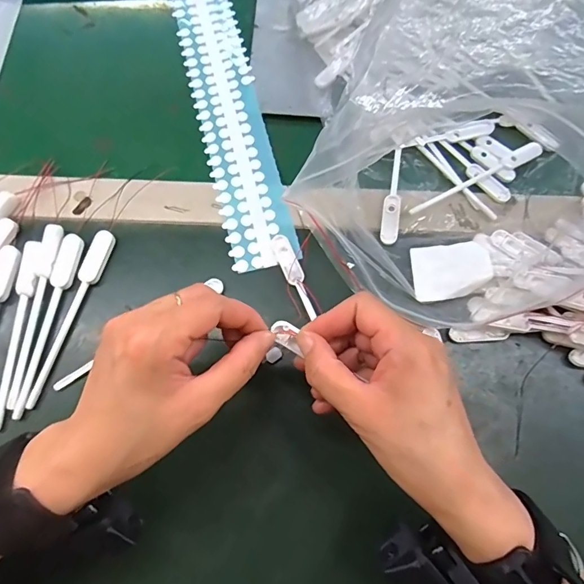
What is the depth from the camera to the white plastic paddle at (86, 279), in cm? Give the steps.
Edges: (109, 231), (28, 410)
Real size across the view: about 15.4 cm
Apparent size = sqrt((109 - 28)^2 + (410 - 231)^2) = 196 px
Focal length: about 430 px
Distance = focal length * real size / apparent size = 430 * 15.4 / 196 = 33.8 cm
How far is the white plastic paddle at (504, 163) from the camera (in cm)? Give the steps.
Edges: (408, 212), (540, 145)
Real size across the view: about 13.2 cm
Apparent size = sqrt((540 - 408)^2 + (212 - 145)^2) = 148 px
Distance = focal length * real size / apparent size = 430 * 13.2 / 148 = 38.4 cm
